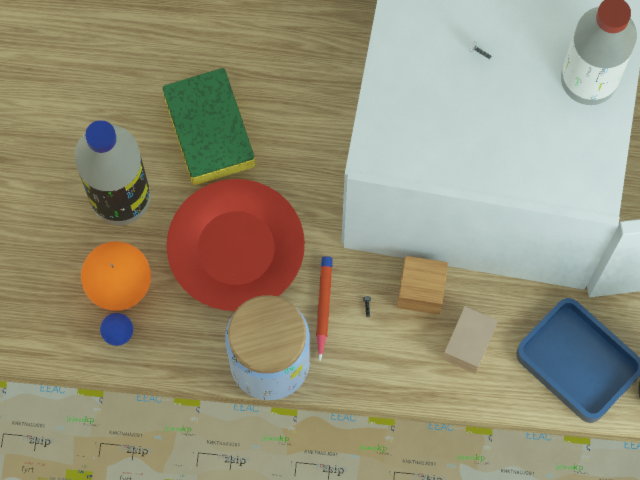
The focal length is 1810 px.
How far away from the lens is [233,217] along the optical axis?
197.0cm

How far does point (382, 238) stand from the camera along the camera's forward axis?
1.91 metres

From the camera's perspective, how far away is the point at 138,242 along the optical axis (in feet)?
6.45

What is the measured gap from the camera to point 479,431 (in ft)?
9.22

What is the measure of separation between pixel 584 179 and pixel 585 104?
0.255ft

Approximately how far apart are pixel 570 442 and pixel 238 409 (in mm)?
519

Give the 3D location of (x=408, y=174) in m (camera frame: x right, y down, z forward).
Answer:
(0.086, -0.063, 1.748)

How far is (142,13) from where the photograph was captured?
2046mm

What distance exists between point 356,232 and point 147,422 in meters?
1.00

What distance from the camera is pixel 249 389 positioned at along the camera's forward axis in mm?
1881

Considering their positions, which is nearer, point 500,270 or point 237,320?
point 237,320

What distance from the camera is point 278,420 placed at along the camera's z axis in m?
2.81

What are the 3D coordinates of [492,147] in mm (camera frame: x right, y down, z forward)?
(168, -90, 1757)

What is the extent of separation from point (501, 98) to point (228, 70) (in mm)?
381

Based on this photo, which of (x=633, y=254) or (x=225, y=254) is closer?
(x=633, y=254)

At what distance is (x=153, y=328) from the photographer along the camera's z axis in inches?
76.24

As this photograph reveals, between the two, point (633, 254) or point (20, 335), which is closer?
point (633, 254)

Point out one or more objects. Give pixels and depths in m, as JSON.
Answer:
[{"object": "block", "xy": [470, 340], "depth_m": 1.901}, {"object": "plate", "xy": [235, 243], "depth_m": 1.961}]
